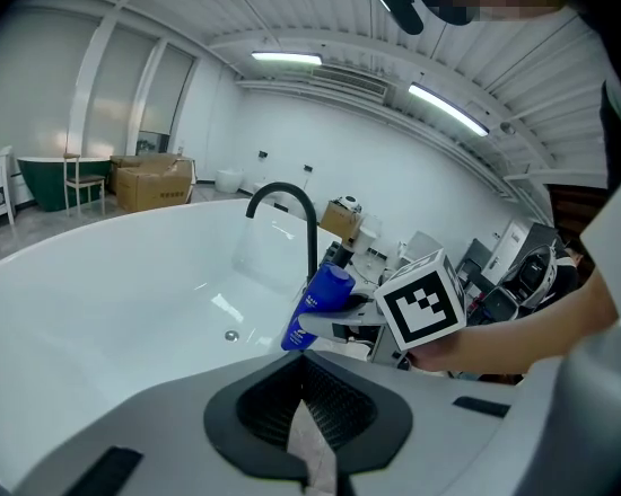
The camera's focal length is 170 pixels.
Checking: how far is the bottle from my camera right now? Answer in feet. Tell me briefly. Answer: Along the camera's viewing axis, the bottle is 0.7 feet out.
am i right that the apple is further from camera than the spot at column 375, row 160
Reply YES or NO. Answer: I can't see the apple here.
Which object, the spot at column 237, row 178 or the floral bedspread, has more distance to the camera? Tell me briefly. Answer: I can't find the floral bedspread in this picture.
